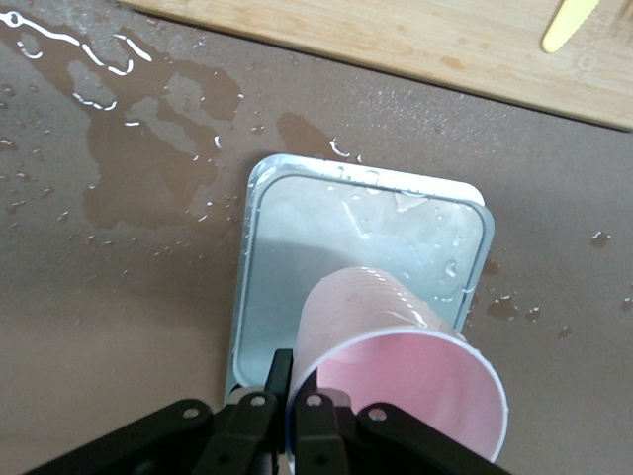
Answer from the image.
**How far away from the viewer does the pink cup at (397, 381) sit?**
19.2 cm

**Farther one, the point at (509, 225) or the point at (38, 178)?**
The point at (509, 225)

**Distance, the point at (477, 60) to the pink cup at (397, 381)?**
18.2 cm

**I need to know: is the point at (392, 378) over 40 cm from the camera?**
No

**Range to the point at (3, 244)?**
23.9 cm

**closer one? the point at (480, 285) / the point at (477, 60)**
The point at (477, 60)

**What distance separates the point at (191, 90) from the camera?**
22.1 cm

